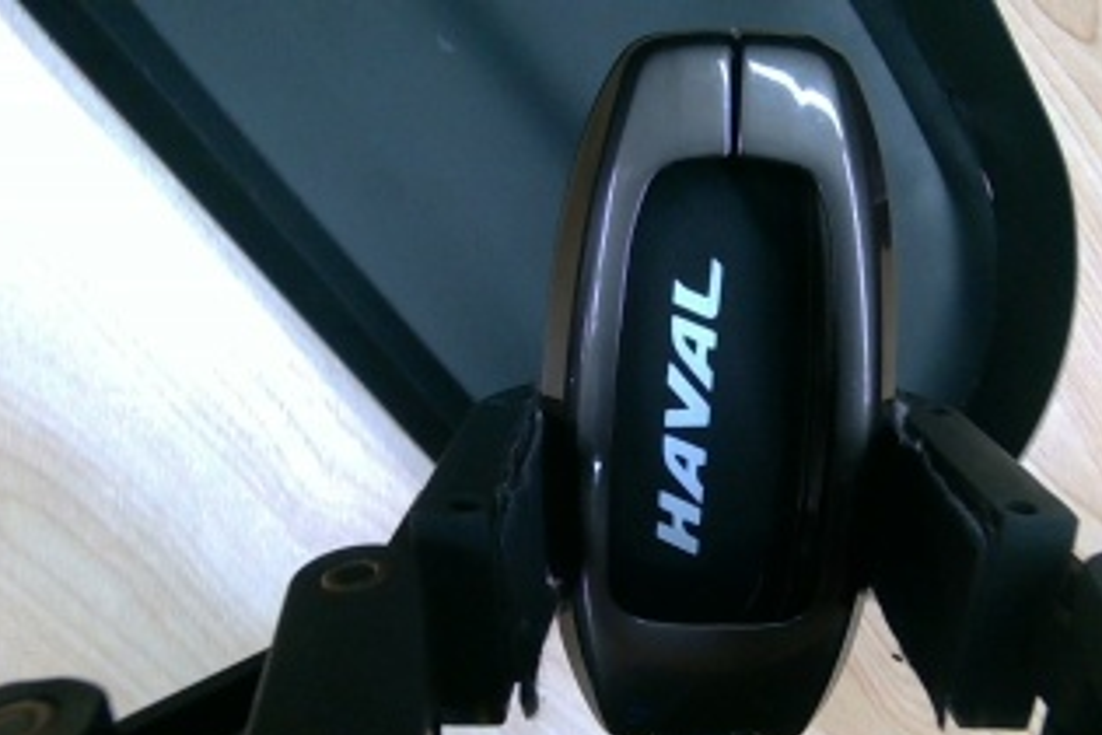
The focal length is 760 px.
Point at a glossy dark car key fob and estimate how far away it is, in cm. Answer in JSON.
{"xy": [715, 390], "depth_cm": 7.9}
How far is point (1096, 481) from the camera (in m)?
0.231
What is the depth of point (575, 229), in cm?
7.6
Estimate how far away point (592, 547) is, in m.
0.081
